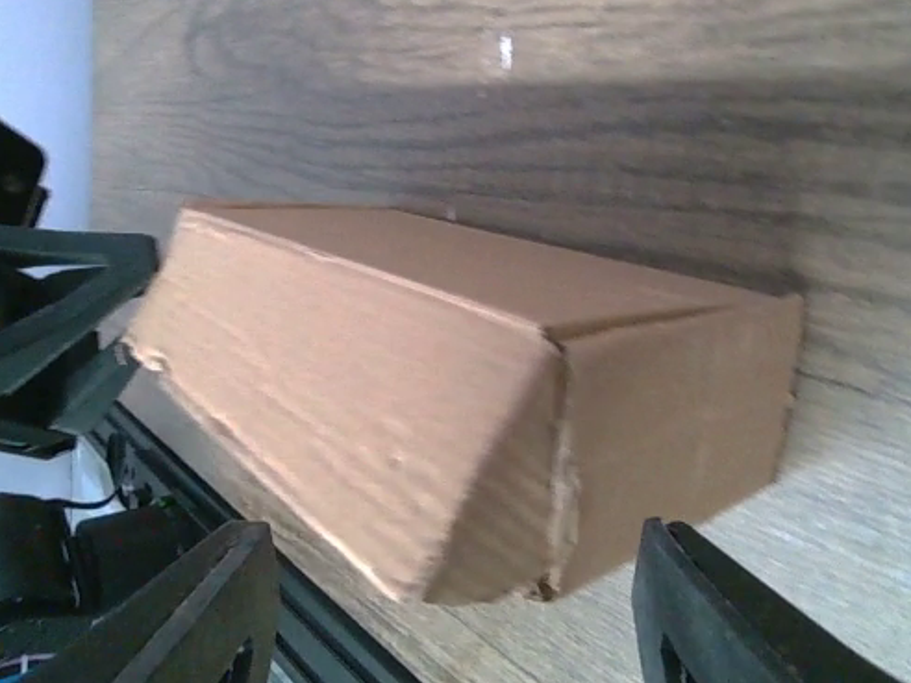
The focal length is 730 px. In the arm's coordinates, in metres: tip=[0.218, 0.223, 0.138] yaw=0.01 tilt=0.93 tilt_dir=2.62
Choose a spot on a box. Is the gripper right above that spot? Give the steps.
Box: at (474, 404)
Spot straight below the gripper: (842, 435)
Error right in the picture: about -0.021 m
Error up in the picture: about 0.015 m
Picture right, in the arm's axes = (cos(yaw), sin(yaw)) = (cos(0.01), sin(0.01)) = (1.000, 0.010)
Picture up, in the arm's axes = (-sin(yaw), cos(yaw)) = (-0.010, 1.000)
Move = error right * picture right + error up * picture up = -0.021 * (1.000, 0.010) + 0.015 * (-0.010, 1.000) = (-0.021, 0.015) m
New position = tip + move = (0.218, 0.223) + (-0.021, 0.015) = (0.197, 0.238) m
Length of the move = sqrt((-0.021)^2 + 0.015^2) = 0.026 m
Lined up (within 0.02 m)? 0.026 >= 0.02, so no
